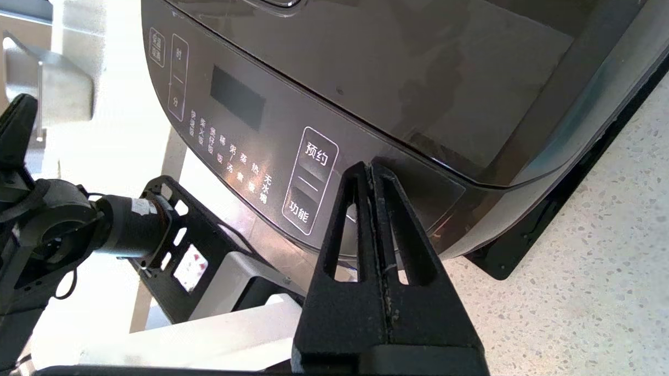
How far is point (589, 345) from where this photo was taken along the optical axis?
0.258m

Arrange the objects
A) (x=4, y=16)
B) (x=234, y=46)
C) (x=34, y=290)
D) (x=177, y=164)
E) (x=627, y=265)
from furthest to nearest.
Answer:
(x=4, y=16) → (x=177, y=164) → (x=34, y=290) → (x=627, y=265) → (x=234, y=46)

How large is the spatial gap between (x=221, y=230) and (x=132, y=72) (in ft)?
1.316

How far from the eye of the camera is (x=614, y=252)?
0.801 feet

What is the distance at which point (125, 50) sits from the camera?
2.204 ft

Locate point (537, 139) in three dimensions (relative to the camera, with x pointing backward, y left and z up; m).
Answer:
(-0.096, -0.055, 0.013)

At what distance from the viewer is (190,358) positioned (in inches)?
9.66

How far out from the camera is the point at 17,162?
363 millimetres

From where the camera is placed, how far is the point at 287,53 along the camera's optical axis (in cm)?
14.0

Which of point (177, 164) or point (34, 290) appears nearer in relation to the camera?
point (34, 290)

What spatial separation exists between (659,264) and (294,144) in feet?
0.834

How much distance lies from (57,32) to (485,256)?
109.3 cm

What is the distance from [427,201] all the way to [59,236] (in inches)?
17.89

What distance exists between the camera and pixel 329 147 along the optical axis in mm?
137

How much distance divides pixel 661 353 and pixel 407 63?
277mm

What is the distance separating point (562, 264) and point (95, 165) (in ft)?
2.851

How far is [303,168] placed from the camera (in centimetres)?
14.7

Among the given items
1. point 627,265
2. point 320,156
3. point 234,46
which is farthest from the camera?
point 627,265

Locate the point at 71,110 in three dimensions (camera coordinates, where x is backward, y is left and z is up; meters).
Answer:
(-0.735, 0.545, 0.161)

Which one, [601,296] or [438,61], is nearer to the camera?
[438,61]

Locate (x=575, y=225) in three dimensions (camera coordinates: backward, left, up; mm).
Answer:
(-257, -177, -27)

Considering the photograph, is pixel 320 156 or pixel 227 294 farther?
pixel 227 294

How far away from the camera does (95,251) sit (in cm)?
45.3
